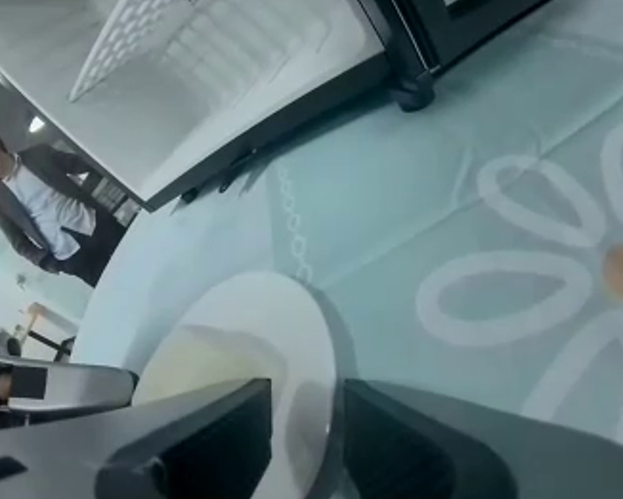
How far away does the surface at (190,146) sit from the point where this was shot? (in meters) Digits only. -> 0.367
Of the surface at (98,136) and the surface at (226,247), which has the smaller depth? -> surface at (226,247)
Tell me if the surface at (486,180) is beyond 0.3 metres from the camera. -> no
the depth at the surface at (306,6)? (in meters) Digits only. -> 0.312
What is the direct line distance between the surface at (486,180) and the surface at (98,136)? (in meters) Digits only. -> 0.452
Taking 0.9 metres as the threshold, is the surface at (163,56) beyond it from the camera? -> no
